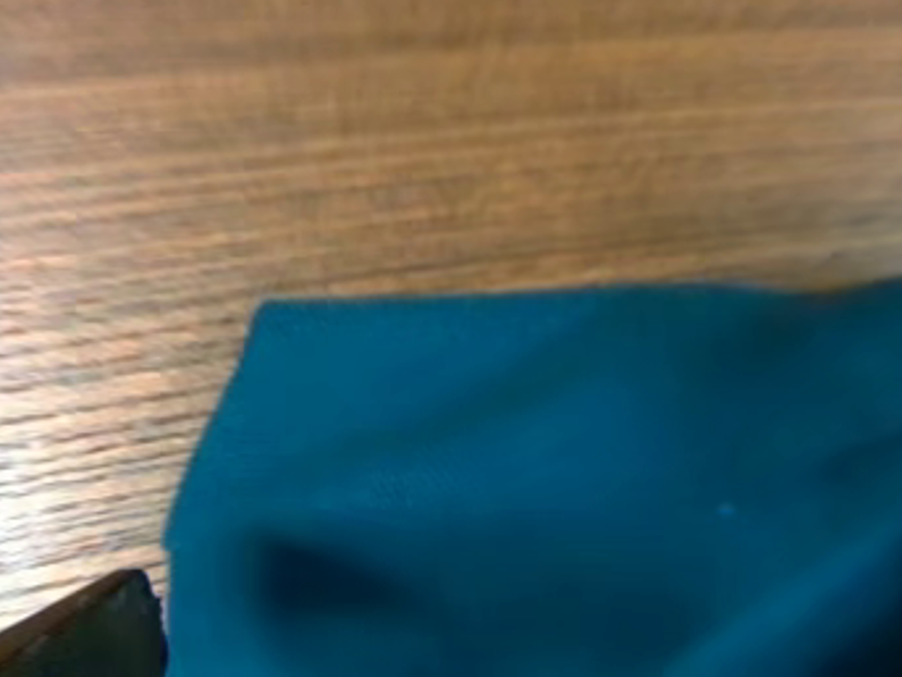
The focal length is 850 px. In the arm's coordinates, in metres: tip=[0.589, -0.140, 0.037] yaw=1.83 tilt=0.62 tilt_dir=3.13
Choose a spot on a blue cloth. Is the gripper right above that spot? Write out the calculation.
Blue cloth: pixel (599, 533)
Where the gripper would land: (525, 554)
Offset right in the image ≈ 0.012 m
Offset up in the image ≈ 0.004 m
Image right, in the arm's axes = (cos(yaw), sin(yaw)) = (cos(1.83), sin(1.83)) = (-0.256, 0.967)
Image up, in the arm's axes = (-sin(yaw), cos(yaw)) = (-0.967, -0.256)
Move = offset right × image right + offset up × image up = 0.012 × (-0.256, 0.967) + 0.004 × (-0.967, -0.256) = (-0.007, 0.011) m
New position = tip + move = (0.589, -0.140) + (-0.007, 0.011) = (0.582, -0.129) m
Length of the move = √((-0.007)² + 0.011²) = 0.013 m
Lined up (within 0.02 m)? 0.013 < 0.02, so yes
